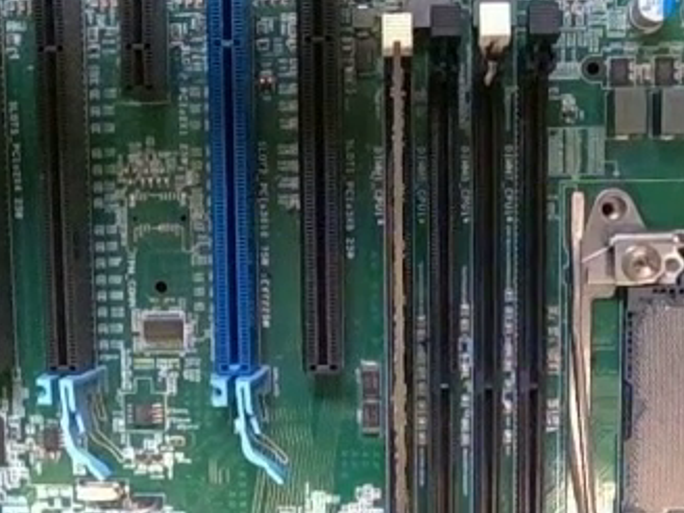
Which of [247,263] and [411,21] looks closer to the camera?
[411,21]

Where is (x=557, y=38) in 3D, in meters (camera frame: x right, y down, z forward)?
(0.045, -0.045, 0.175)

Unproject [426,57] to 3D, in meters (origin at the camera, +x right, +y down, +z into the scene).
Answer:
(0.019, -0.045, 0.191)

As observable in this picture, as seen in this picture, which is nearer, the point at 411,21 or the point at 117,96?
the point at 411,21

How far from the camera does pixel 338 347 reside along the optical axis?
193 mm

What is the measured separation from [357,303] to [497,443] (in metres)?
0.047

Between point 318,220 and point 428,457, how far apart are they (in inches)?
2.44

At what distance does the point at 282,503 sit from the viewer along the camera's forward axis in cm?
19.8

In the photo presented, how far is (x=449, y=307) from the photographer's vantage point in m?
0.192

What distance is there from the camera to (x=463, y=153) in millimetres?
193

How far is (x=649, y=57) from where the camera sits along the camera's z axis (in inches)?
7.53

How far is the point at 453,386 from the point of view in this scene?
0.193 m

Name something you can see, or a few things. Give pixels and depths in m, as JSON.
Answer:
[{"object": "motherboard", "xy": [169, 261], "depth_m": 0.198}]

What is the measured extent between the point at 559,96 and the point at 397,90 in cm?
4.2

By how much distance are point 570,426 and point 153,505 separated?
10.3 cm

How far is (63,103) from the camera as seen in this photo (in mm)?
191

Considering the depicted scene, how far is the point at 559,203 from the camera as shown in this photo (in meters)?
0.193
